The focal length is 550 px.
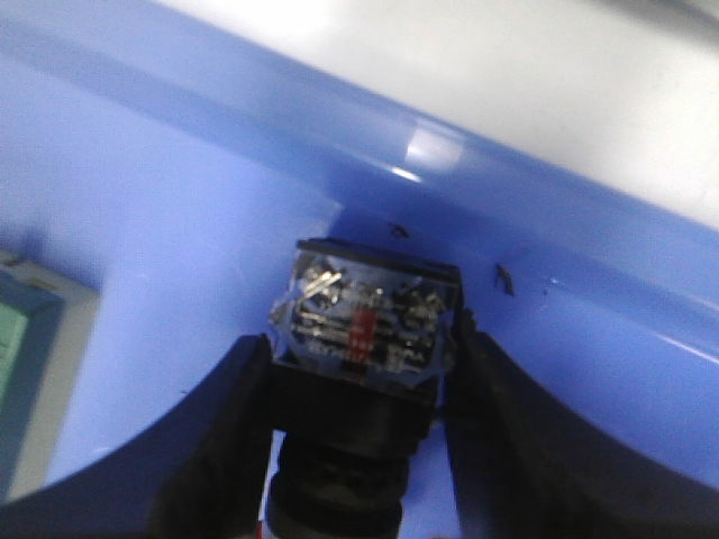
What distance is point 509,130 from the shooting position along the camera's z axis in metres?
0.139

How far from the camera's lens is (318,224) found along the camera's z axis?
0.469 feet

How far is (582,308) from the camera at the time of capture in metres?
0.137

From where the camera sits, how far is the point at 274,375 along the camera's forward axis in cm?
11.2

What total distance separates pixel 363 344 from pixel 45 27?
101 mm

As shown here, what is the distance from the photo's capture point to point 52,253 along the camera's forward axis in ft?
0.502

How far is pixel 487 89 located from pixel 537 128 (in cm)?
1.6

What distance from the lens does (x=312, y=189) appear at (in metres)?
0.142

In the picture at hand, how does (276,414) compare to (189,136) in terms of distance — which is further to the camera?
(189,136)

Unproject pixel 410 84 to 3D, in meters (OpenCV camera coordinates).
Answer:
(0.013, -0.041, 0.142)

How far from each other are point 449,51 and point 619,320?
0.261ft

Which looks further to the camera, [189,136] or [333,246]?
[189,136]

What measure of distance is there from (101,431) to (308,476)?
0.080 metres

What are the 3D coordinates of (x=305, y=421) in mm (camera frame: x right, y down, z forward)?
(-11, 35, 109)

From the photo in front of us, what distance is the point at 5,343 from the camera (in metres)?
0.126

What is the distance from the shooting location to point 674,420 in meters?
0.137

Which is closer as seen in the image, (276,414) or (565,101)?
(276,414)

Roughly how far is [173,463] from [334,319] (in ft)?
0.150

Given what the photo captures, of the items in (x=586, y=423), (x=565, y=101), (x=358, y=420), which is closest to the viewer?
(x=586, y=423)

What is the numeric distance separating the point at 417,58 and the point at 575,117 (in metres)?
0.042

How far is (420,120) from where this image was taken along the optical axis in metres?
0.110

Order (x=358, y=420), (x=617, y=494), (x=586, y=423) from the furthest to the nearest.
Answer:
(x=358, y=420)
(x=586, y=423)
(x=617, y=494)

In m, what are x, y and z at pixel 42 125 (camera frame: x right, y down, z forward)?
(-0.086, -0.032, 0.150)
